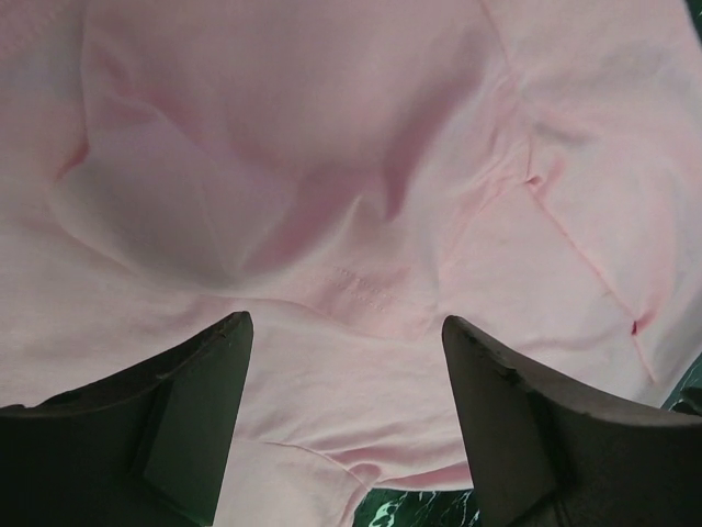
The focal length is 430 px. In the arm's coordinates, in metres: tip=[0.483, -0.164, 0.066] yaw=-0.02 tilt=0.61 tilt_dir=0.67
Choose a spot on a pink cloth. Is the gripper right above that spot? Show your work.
Pink cloth: at (357, 172)
Going straight down, the gripper lands at: (297, 267)
Error right in the picture ~ 0.027 m
Error up in the picture ~ 0.039 m
Picture right, in the arm's axes = (cos(yaw), sin(yaw)) = (cos(-0.02), sin(-0.02)) = (1.000, -0.020)
Picture up, in the arm's axes = (-sin(yaw), cos(yaw)) = (0.020, 1.000)
Move = error right * picture right + error up * picture up = 0.027 * (1.000, -0.020) + 0.039 * (0.020, 1.000) = (0.028, 0.038) m
Goal = tip + move = (0.483, -0.164) + (0.028, 0.038) = (0.511, -0.126) m
Distance to move = sqrt(0.028**2 + 0.038**2) = 0.047 m
Lined up (within 0.02 m)? 0.047 >= 0.02, so no
